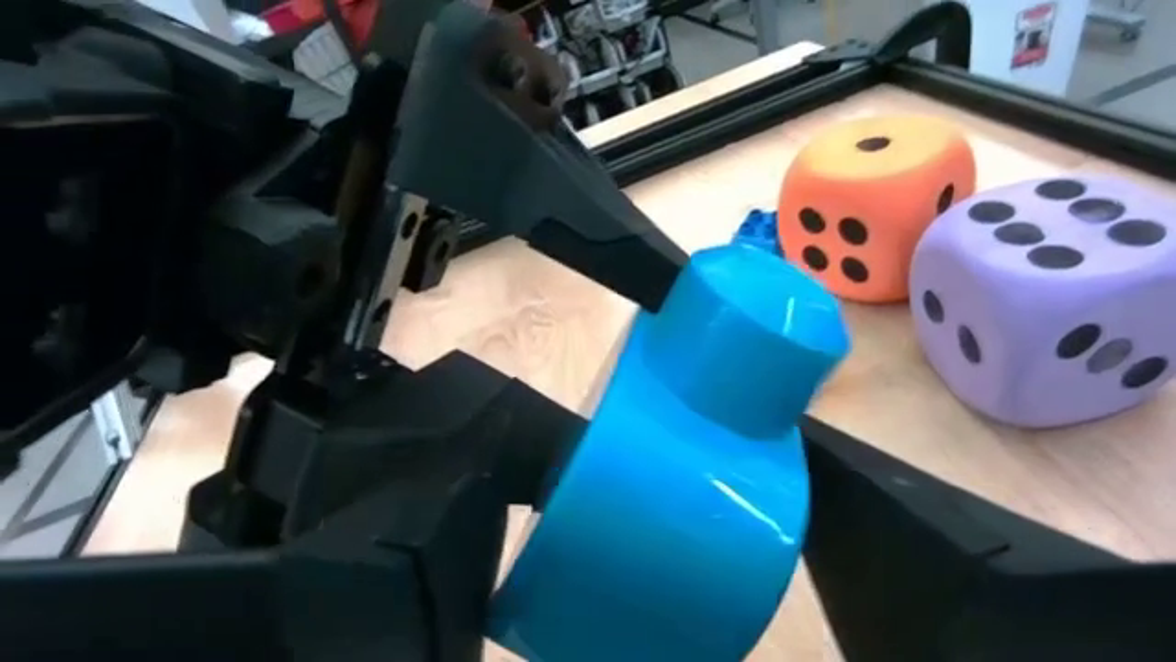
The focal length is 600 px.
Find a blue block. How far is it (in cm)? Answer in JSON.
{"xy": [651, 572], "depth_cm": 7.3}
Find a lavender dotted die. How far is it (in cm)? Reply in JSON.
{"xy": [1142, 232], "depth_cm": 21.8}
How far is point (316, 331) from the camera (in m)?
0.13
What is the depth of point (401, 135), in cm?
9.5
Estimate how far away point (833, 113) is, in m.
0.53
